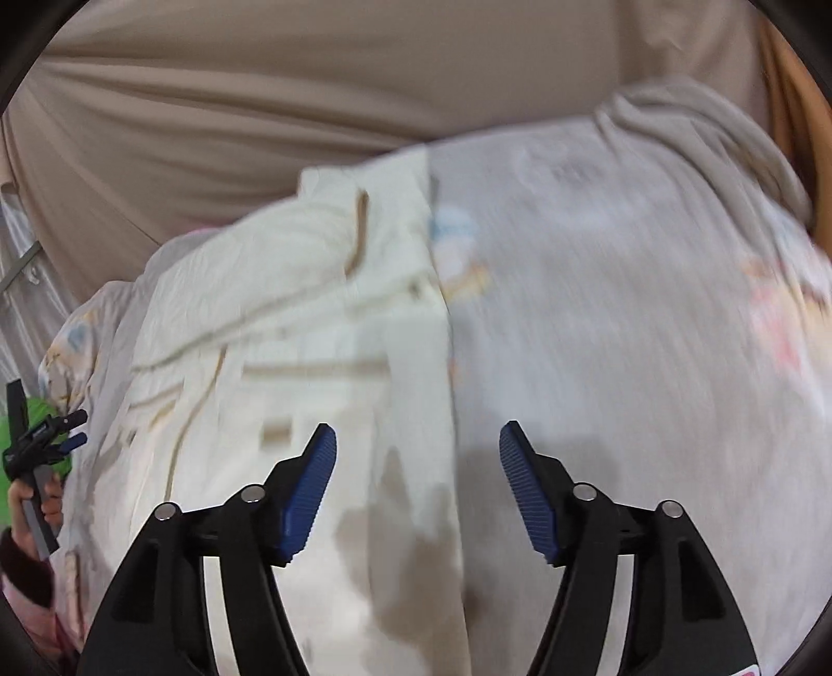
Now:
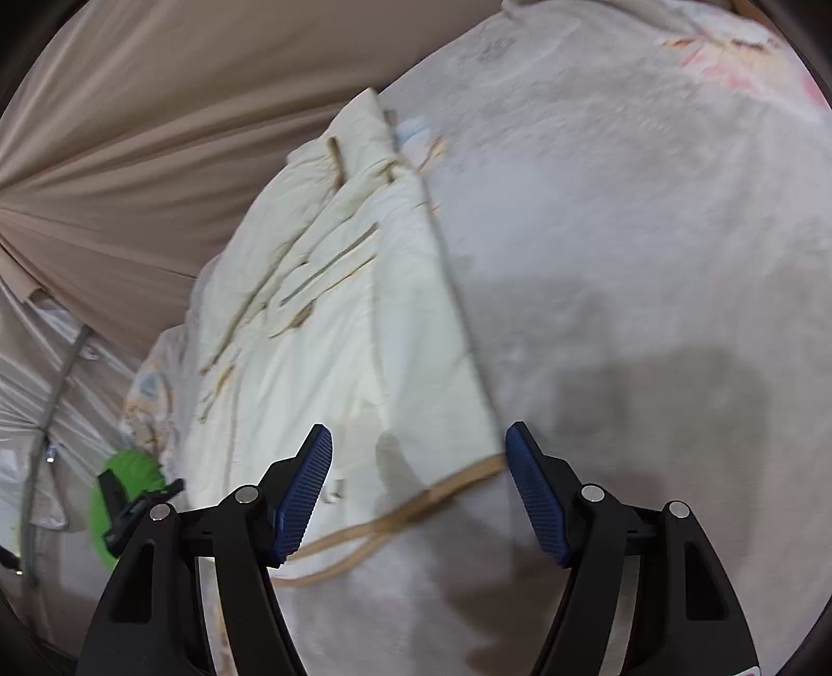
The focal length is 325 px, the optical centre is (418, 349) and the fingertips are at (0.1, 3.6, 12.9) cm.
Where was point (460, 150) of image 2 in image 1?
[503, 297]
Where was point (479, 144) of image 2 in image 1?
[527, 303]
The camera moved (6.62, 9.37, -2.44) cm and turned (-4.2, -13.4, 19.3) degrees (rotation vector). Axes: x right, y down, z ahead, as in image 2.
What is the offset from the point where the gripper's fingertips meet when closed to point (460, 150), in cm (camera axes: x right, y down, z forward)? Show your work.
Match in image 1: (503, 297)
Lens distortion: large, but it mostly cancels out here
Without the rotation = (503, 297) rotated by (4.2, 13.4, -19.3) degrees = (562, 225)
Disparity in x = 562 - 460 = 102 px
Pixels from centre = 562 - 418 = 144 px
Depth = (focal length * move right - pixels from centre * move ahead) / disparity = (325 * 6.62 - 144 * (-2.44)) / 102 = (2151.5 - (-351.36)) / 102 = 2502.86 / 102 = 24.5 cm
Right of the camera: about 3.7 cm
Down from the camera: about -17.6 cm
Offset = (right, down, depth) - fingertips = (3.7, -17.6, 24.5) - (0.1, 3.6, 12.9) = (3.6, -21.2, 11.6) cm
Would closing now pinch that exact spot? no
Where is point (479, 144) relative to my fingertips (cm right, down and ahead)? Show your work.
Match in image 1: (527, 303)
Lens distortion: large, but it mostly cancels out here
Without the rotation = (527, 303) rotated by (4.2, 13.4, -19.3) degrees = (592, 220)
Disparity in x = 592 - 479 = 113 px
Pixels from centre = 592 - 418 = 174 px
Depth = (focal length * move right - pixels from centre * move ahead) / disparity = (325 * 6.62 - 174 * (-2.44)) / 113 = (2151.5 - (-424.56)) / 113 = 2576.06 / 113 = 22.8 cm
Right of the camera: about 5.1 cm
Down from the camera: about -17.2 cm
Offset = (right, down, depth) - fingertips = (5.1, -17.2, 22.8) - (0.1, 3.6, 12.9) = (5.0, -20.8, 9.9) cm
Would closing now pinch that exact spot? no
